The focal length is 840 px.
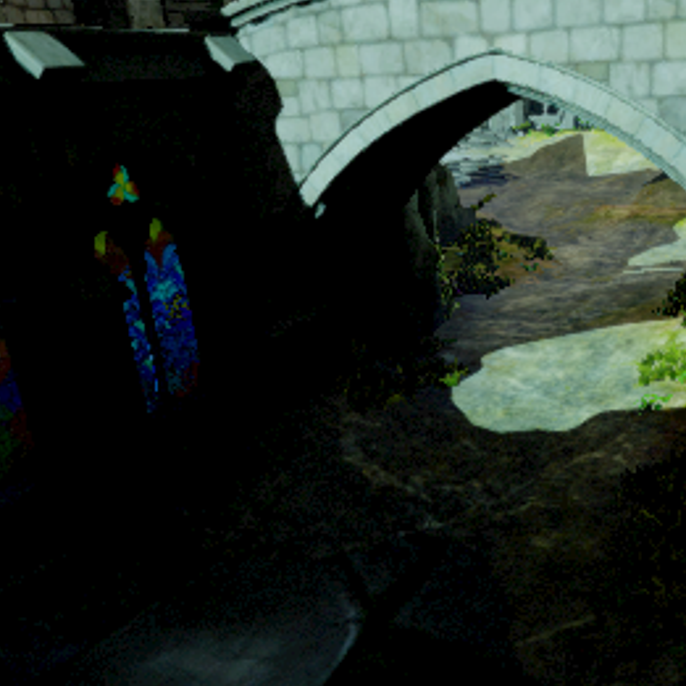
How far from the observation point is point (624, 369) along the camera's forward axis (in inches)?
586

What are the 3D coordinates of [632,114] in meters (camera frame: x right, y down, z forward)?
(3.67, -2.85, 10.41)

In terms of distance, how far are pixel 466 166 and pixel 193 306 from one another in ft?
97.6

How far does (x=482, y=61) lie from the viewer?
11.2 metres

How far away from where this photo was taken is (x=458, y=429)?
13757 millimetres

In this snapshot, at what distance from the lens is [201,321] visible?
13.6 metres

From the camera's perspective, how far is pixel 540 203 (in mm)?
34089

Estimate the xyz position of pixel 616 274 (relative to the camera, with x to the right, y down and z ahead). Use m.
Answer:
(7.63, -1.86, 22.60)

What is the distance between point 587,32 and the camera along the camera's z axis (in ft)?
34.3

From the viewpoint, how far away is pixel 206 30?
43.4ft

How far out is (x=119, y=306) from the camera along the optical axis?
11063mm

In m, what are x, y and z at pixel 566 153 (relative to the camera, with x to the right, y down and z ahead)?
(11.05, -9.08, 40.63)

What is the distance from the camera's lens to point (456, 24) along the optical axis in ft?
37.1
